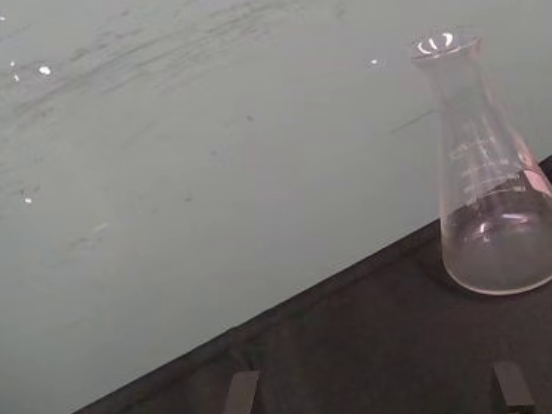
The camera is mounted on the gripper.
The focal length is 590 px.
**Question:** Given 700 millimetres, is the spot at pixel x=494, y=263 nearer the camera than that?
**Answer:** Yes

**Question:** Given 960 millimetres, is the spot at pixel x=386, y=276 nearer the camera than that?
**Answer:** Yes

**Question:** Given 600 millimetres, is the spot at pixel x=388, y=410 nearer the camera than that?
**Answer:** Yes

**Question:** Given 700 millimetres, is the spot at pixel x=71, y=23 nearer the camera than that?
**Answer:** Yes

